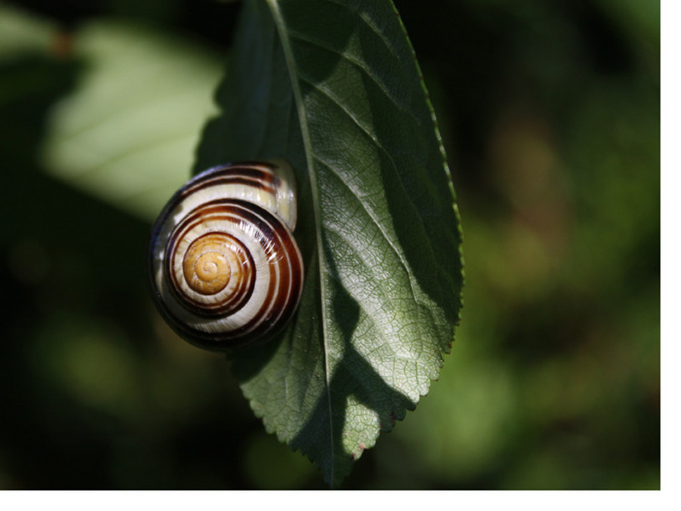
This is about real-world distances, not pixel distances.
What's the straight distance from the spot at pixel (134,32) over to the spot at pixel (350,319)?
7 cm

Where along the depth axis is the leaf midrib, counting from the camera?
11 cm

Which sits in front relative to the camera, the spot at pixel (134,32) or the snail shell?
The snail shell

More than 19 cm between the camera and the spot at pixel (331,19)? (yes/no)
No

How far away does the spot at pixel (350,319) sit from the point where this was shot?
10 cm

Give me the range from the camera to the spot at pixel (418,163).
10 cm

